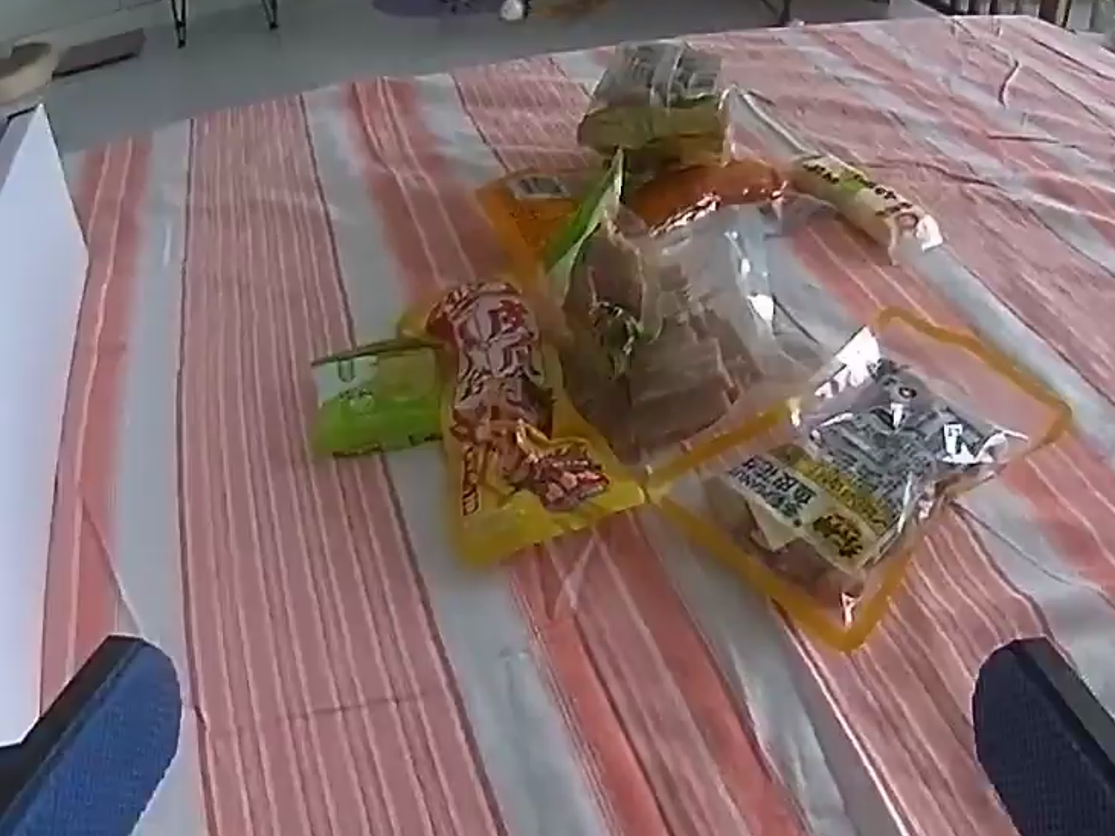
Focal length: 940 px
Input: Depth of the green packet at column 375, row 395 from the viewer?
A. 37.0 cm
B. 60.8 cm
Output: A
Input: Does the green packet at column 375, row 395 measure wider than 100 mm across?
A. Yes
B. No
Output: B
